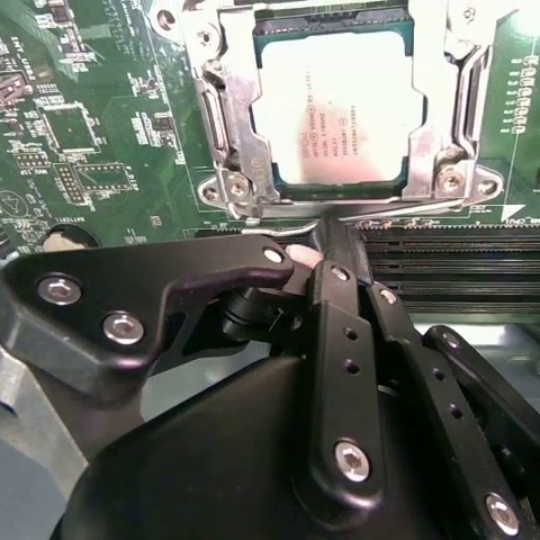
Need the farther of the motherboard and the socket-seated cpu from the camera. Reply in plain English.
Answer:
the motherboard
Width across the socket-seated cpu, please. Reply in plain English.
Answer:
Maybe 4.7 cm.
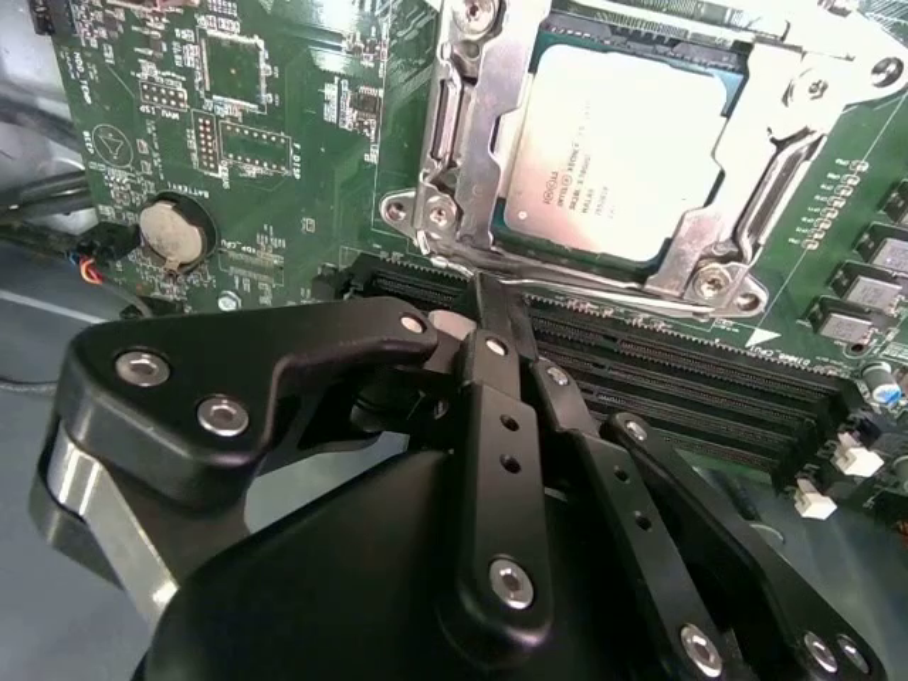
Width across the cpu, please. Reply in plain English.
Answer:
Maybe 4.4 cm.
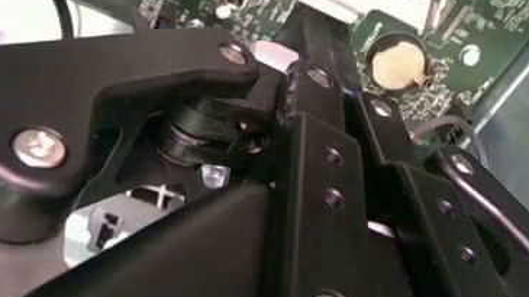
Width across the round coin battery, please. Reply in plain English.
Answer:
Maybe 2.1 cm.
